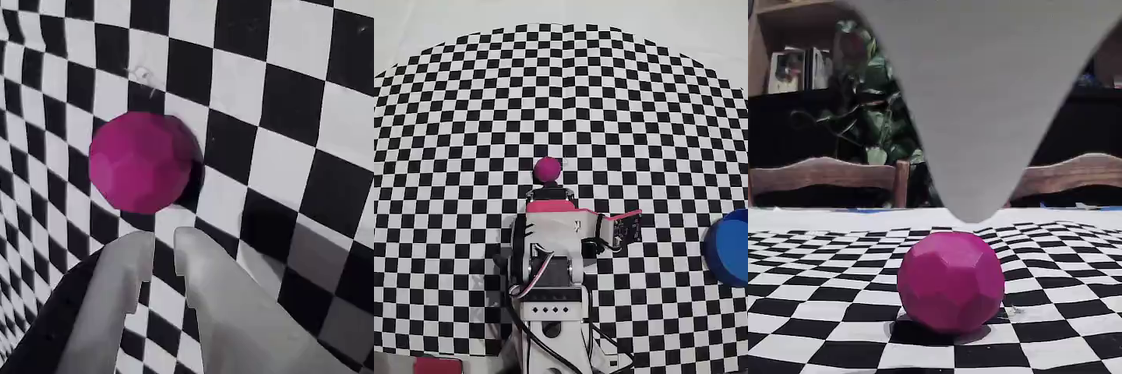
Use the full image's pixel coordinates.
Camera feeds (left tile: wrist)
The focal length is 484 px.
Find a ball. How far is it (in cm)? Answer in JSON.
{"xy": [144, 161], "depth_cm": 14.5}
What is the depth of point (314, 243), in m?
0.13
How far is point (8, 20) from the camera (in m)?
0.24
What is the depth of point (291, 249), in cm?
14.2
